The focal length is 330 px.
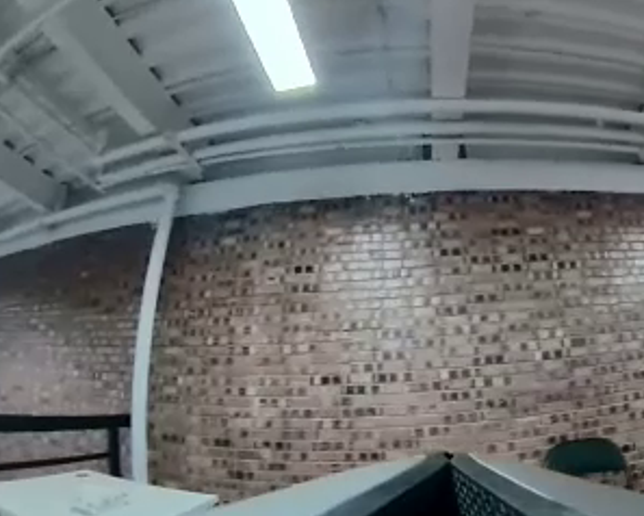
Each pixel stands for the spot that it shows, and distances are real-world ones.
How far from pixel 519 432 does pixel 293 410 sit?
4.229 feet

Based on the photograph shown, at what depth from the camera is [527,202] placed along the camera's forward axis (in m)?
1.86

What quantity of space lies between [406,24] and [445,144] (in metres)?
0.77

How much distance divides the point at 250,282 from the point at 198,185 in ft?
3.26

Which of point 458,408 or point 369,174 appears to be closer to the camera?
point 458,408

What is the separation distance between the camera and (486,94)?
197.1 centimetres

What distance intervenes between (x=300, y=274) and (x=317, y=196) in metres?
0.56

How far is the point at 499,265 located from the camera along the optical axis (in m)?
1.77

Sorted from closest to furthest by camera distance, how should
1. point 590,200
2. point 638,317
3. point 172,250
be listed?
point 638,317 → point 590,200 → point 172,250

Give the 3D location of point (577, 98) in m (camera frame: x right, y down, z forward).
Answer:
(1.698, -1.231, 1.763)

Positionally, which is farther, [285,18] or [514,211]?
[514,211]

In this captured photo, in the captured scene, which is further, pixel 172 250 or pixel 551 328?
pixel 172 250

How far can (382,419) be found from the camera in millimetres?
1666

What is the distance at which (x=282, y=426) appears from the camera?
1.83 metres

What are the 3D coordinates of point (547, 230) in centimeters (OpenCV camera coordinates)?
(139.6, -20.9, 174.9)

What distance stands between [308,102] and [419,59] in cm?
82.0

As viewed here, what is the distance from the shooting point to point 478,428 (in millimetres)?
1479

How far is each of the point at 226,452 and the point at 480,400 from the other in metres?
1.54

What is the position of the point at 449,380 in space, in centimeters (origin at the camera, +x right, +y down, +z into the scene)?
(66.8, 67.8, 162.4)

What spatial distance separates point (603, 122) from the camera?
1593 mm

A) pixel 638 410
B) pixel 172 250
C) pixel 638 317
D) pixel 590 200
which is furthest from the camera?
pixel 172 250

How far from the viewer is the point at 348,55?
75.34 inches

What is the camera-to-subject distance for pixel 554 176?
1.87 m
